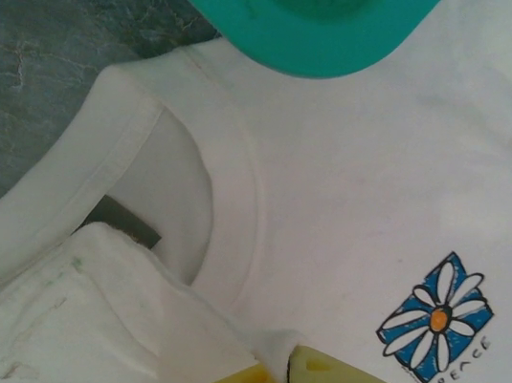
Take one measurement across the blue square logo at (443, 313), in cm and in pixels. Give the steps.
Real size ≈ 8.2 cm
Edge pixels: (401, 363), (478, 273)
Size in pixels = √((478 − 401)² + (363 − 273)²) = 118 px
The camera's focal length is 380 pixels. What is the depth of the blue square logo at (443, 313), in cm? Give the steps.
Distance from the camera = focal length × real size / size in pixels = 380 × 8.2 / 118 = 26.4 cm
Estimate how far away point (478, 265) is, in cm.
25.8
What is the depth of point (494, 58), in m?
0.22
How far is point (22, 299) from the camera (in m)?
0.18
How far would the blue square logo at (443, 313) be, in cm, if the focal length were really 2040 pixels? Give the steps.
Distance from the camera = focal length × real size / size in pixels = 2040 × 8.2 / 118 = 141.8 cm
